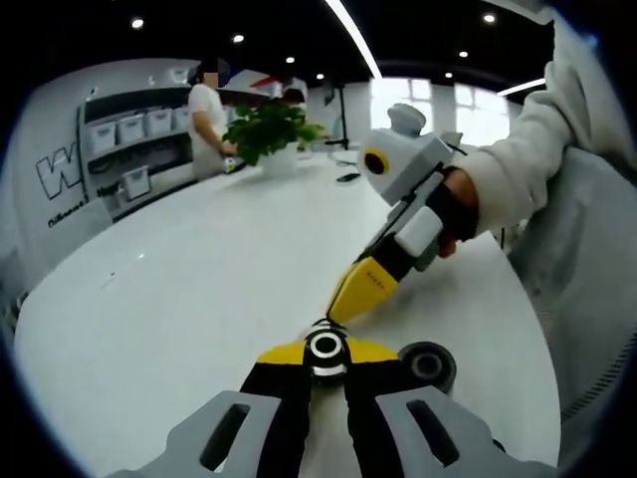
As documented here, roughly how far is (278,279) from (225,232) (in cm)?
17.9

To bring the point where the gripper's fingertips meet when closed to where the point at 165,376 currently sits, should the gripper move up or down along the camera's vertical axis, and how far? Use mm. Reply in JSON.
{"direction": "down", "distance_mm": 46}

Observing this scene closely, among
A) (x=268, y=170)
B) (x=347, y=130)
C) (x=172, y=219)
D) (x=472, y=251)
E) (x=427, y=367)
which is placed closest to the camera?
(x=427, y=367)

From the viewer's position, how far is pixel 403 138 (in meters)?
0.15

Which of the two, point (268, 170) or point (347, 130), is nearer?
point (268, 170)

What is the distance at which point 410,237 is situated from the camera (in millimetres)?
124

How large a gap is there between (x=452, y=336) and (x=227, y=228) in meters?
0.36

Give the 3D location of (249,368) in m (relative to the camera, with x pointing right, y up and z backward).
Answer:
(-0.052, -0.089, -0.124)

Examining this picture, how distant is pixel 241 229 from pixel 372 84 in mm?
5336

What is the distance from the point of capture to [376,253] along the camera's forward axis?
0.13m

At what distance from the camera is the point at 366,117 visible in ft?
13.96

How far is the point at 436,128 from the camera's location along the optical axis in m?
3.76

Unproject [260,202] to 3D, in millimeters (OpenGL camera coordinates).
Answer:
(-149, 98, -478)

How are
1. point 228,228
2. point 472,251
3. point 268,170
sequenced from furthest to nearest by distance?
1. point 268,170
2. point 228,228
3. point 472,251

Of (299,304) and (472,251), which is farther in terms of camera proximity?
(472,251)

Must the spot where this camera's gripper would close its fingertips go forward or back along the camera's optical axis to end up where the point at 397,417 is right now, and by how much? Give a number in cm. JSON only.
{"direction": "back", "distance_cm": 7.1}

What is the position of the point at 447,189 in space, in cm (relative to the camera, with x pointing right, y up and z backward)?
(9.2, 4.0, -13.3)

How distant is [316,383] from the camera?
11.5 centimetres

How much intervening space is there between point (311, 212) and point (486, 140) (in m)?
5.32

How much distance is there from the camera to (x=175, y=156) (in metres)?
2.00

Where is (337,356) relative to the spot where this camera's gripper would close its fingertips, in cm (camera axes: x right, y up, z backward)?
(0.6, -1.0, -0.1)

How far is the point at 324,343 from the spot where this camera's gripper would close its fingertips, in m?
0.01

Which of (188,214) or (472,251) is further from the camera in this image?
(188,214)

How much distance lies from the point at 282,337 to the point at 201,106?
1383mm

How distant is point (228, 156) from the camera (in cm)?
112.5

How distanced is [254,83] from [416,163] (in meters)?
4.21

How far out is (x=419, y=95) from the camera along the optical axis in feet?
11.76
